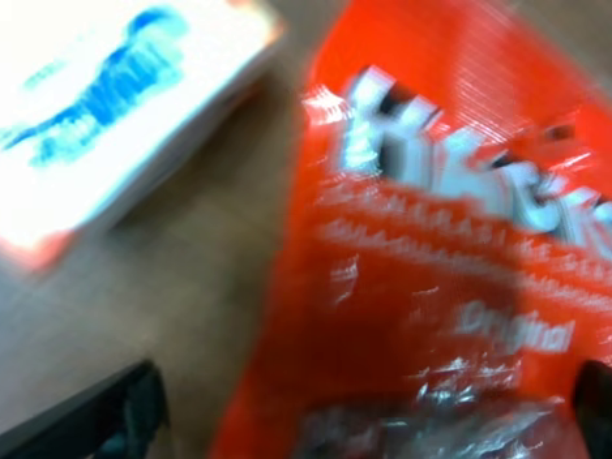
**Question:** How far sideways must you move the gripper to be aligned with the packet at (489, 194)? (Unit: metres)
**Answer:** Right by 0.026m.

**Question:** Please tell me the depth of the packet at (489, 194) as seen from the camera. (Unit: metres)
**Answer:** 0.085m.

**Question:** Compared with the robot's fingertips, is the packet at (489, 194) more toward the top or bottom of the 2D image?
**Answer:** Top.

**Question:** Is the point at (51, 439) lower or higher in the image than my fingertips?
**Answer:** Lower.

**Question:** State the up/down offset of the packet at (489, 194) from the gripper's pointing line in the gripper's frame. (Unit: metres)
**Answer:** Up by 0.042m.

